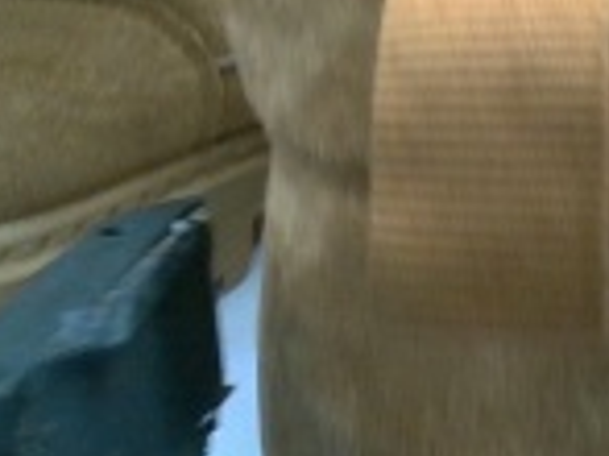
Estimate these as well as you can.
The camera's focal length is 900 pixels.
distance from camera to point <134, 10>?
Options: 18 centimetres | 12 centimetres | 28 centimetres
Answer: 18 centimetres
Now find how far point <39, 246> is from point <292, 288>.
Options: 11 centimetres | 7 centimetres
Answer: 11 centimetres
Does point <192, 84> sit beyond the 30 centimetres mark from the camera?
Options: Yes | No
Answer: No
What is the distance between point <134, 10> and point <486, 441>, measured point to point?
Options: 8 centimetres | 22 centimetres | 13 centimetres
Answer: 13 centimetres
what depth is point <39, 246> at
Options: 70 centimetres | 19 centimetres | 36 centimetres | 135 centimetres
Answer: 19 centimetres
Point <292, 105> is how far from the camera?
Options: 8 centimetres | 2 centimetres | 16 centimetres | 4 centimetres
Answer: 8 centimetres
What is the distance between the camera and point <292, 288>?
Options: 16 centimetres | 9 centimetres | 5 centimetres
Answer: 9 centimetres
